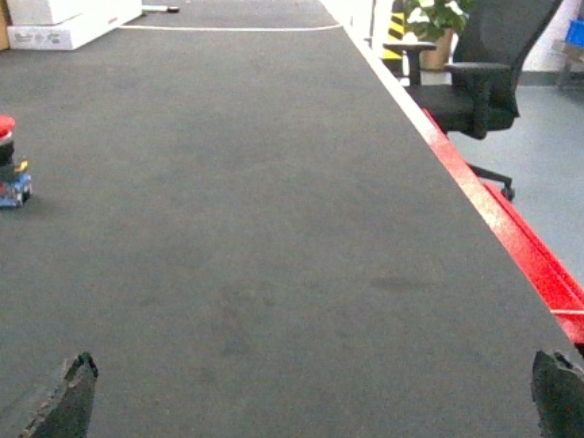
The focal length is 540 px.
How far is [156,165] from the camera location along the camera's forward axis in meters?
0.608

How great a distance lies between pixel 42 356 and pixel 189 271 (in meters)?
0.127

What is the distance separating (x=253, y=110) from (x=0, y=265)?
48.4 centimetres

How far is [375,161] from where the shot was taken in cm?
65.4

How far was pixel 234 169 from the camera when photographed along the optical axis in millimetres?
610

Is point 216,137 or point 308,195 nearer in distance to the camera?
point 308,195

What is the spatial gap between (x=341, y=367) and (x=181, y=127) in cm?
49.0

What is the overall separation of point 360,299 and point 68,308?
207mm

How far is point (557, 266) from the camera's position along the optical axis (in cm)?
45.9

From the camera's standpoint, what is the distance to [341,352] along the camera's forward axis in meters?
0.343

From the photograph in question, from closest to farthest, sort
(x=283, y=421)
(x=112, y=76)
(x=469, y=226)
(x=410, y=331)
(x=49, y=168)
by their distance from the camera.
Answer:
(x=283, y=421), (x=410, y=331), (x=469, y=226), (x=49, y=168), (x=112, y=76)

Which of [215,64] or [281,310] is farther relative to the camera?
[215,64]

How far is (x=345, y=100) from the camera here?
2.883 ft

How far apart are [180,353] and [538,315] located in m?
0.250

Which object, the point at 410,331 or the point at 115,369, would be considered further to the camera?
the point at 410,331

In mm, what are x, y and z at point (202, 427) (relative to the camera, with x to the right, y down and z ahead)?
(-49, 114, 287)

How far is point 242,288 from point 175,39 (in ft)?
3.394

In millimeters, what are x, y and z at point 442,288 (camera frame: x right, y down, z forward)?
(113, 53, 414)

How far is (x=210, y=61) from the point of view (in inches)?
43.22

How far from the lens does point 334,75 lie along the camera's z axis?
101.9cm

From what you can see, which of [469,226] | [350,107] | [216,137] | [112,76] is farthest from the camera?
[112,76]

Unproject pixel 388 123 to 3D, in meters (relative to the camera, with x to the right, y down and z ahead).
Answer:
(0.135, -0.134, 0.789)

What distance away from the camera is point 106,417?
28.9 centimetres
